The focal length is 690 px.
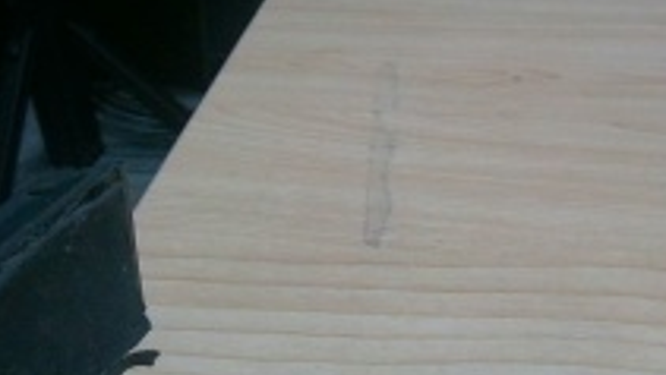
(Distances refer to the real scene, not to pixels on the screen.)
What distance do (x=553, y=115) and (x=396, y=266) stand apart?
4.96 inches

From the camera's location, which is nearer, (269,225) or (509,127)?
(269,225)

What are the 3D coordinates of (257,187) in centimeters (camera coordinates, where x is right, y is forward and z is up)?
(-2.6, 24.5, 0.0)

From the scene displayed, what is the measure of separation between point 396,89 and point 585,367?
17.2cm

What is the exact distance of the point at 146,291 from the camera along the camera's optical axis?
20.1cm

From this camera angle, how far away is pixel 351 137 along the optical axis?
10.84 inches

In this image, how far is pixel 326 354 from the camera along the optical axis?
0.18 m

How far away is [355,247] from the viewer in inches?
8.45

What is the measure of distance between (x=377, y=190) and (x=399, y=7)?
0.20 m

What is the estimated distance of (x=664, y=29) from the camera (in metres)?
0.38

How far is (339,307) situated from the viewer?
19.2cm

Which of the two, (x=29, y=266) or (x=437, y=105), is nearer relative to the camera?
(x=29, y=266)

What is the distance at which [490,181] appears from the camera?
0.24 m

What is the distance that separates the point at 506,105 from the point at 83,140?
1.22m

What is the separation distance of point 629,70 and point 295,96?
16.7cm

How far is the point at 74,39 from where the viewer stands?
4.238ft

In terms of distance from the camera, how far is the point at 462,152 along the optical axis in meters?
0.26

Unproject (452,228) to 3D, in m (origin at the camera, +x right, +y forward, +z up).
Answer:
(0.040, 0.221, -0.013)

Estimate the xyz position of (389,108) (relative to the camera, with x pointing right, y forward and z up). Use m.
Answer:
(0.025, 0.297, 0.034)

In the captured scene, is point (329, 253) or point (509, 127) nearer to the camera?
point (329, 253)

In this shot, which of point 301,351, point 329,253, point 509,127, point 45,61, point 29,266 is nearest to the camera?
point 29,266

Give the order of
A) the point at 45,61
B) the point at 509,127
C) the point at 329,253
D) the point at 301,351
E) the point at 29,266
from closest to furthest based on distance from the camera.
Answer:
the point at 29,266 → the point at 301,351 → the point at 329,253 → the point at 509,127 → the point at 45,61

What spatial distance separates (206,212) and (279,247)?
0.03 m
